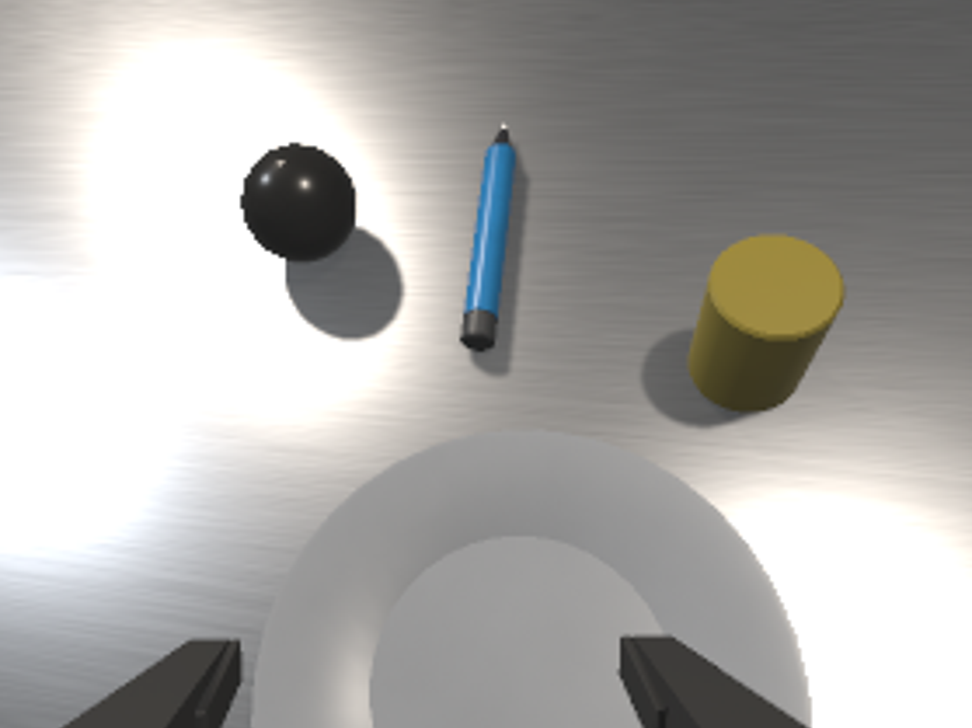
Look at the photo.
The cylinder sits 22cm from the gripper's fingertips.
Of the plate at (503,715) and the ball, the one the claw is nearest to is the plate.
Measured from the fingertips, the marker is 29cm away.
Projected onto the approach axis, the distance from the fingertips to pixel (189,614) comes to 20cm.
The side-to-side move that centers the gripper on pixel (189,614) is 11cm to the left.
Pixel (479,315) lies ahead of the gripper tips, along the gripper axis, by 25cm.
